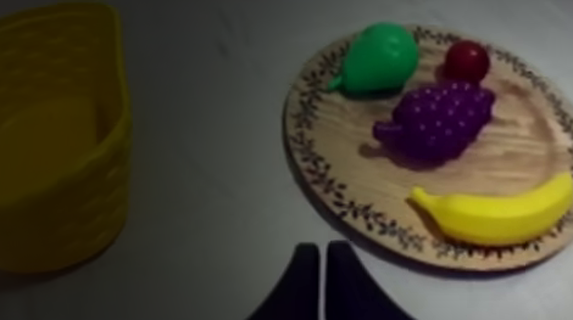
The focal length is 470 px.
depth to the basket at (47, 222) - 28.3 cm
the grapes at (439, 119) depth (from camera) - 39.2 cm
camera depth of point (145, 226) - 37.6 cm
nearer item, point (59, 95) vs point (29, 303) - point (29, 303)
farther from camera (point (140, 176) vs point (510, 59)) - point (510, 59)
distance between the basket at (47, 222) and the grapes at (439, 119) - 31.9 cm
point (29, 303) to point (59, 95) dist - 22.8 cm
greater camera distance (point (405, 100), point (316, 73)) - point (316, 73)
